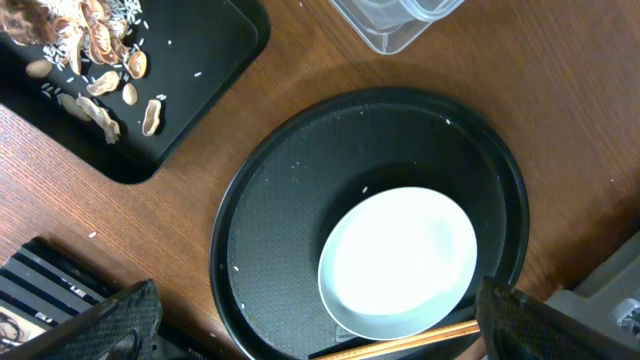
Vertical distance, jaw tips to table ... 0.244 m.
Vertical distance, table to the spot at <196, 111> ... 0.000 m.
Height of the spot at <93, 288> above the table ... 0.015 m.
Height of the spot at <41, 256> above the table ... 0.017 m.
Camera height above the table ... 0.327 m.
